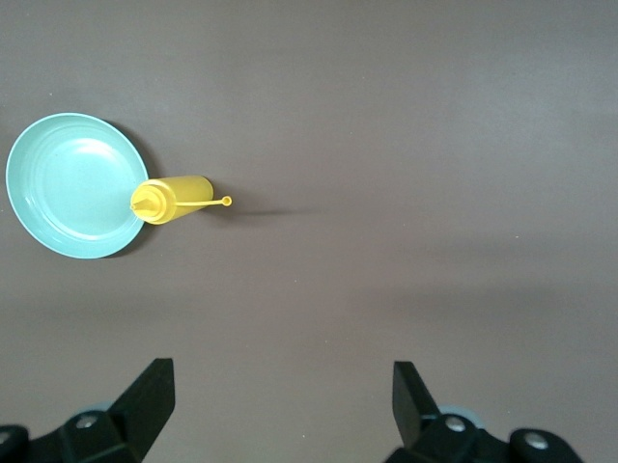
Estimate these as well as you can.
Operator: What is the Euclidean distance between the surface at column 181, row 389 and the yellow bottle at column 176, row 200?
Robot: 34.8 centimetres.
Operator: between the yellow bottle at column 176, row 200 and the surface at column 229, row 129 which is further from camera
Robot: The surface at column 229, row 129.
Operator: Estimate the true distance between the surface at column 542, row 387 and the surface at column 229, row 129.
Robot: 60.7 centimetres.
